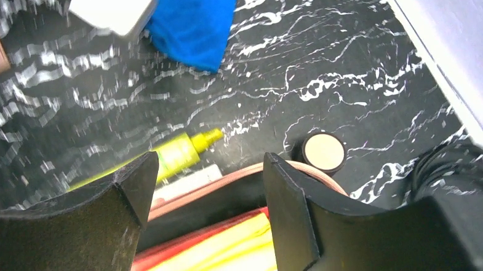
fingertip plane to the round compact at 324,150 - 4.1 in
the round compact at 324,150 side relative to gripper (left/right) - right
